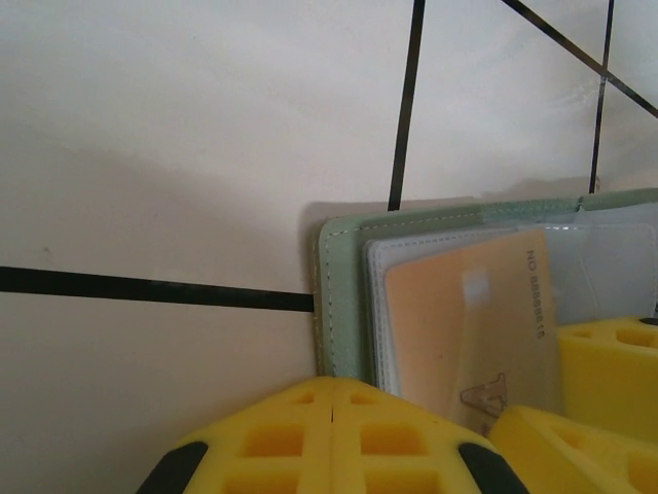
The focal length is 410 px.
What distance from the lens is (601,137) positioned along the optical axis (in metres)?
0.16

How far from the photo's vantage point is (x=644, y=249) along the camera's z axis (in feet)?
0.48

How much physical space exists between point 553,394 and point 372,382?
0.06m

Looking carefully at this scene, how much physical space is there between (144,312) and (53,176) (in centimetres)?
2.7

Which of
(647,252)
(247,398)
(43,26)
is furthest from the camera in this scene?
(647,252)

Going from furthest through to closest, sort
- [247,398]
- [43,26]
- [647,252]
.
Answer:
[647,252] > [247,398] > [43,26]

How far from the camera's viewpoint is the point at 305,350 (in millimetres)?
93

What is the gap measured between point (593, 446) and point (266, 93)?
0.10m

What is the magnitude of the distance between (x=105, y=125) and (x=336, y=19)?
0.06 metres

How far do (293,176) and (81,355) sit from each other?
53mm

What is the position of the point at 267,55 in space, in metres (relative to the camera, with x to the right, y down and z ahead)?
(-0.012, -0.041, 0.085)

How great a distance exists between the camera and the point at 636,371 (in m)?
0.10

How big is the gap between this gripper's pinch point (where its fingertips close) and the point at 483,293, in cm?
4.5

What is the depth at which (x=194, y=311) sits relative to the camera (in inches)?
3.12

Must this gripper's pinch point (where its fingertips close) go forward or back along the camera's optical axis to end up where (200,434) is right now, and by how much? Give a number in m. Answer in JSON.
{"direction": "back", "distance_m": 0.028}

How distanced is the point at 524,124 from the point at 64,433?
14.8cm

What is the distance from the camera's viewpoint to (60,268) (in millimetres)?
67

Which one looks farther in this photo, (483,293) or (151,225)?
(483,293)

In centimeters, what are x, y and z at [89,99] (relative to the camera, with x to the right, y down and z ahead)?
(-4.0, -2.6, 6.9)

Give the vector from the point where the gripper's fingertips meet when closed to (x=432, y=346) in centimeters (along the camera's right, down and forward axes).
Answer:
(2.3, -1.2, 0.1)

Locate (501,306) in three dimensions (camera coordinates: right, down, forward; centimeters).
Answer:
(4.5, 1.5, 10.4)

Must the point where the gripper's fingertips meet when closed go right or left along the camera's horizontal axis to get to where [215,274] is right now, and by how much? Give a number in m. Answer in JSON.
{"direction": "left", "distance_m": 0.024}

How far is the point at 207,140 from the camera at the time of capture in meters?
0.08

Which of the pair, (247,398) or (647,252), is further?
(647,252)

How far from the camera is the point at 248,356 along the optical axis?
3.36 inches

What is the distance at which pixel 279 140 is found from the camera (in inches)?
3.44
